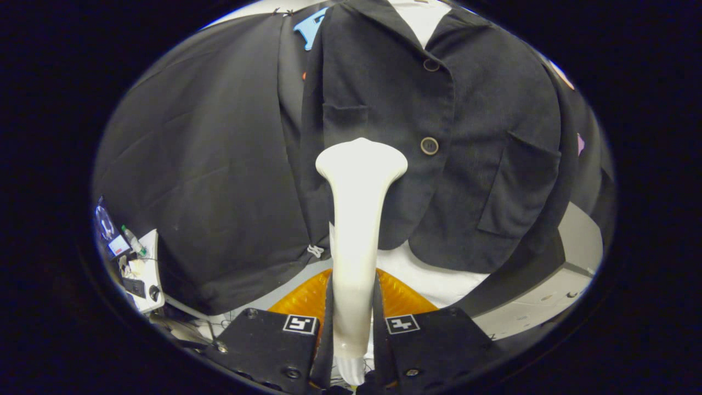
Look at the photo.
In camera coordinates, the small chest pocket located at 345,112 has a depth of 22.4 cm.
In the real scene, the small chest pocket located at 345,112 and the jacket located at 439,164 are separated by 15.2 cm, point to point.
The depth of the spot at pixel 235,125 exceeds that of the jacket located at 439,164 by 38.6 cm.
The camera is separated from the steamer located at 359,219 by 13.2 cm.
The estimated distance from the steamer located at 359,219 to the spot at pixel 444,314 is 9.6 cm.
Of the spot at pixel 237,222 and the spot at pixel 444,314, the camera is farther from the spot at pixel 237,222.
